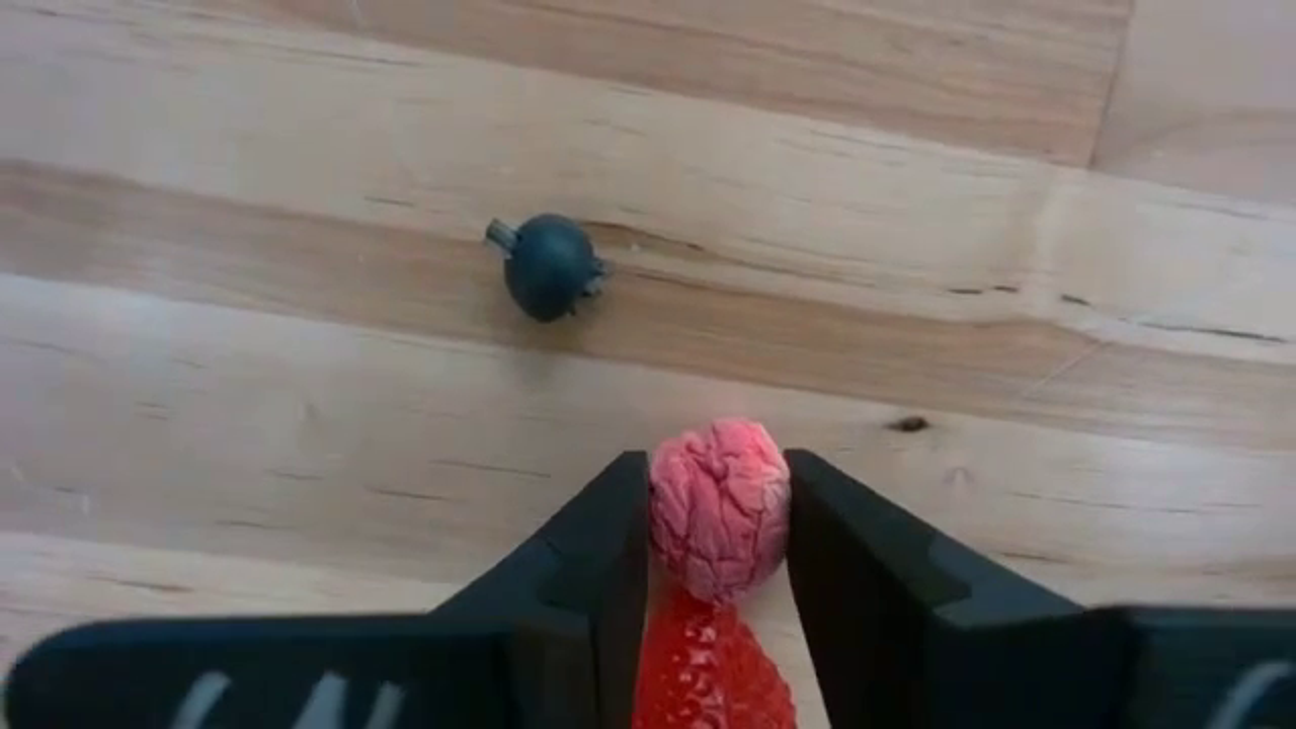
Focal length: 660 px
1. Tell me how wide the small dark blue berry near [549, 266] is. In m, please.
0.014 metres
2. Determine the distance from the small dark blue berry near [549, 266] to the bumpy pink berry near [719, 503]. In m, please.
0.043 metres
